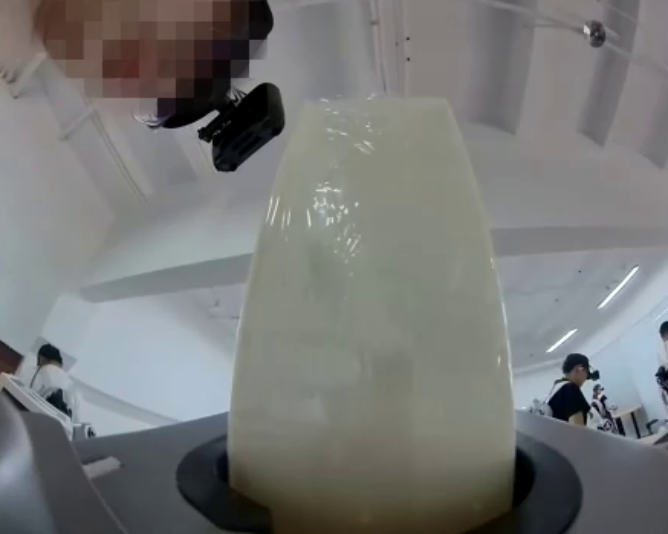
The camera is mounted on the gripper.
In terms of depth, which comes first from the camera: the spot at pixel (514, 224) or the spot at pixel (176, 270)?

spot at pixel (514, 224)

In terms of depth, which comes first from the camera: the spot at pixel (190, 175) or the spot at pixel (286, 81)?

spot at pixel (286, 81)

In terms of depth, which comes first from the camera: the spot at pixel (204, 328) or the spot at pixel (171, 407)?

spot at pixel (171, 407)

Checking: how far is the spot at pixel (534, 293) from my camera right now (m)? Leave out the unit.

3.71

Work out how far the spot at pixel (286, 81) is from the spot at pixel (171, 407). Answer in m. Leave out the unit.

3.96

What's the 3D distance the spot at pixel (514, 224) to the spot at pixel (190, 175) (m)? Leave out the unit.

2.72

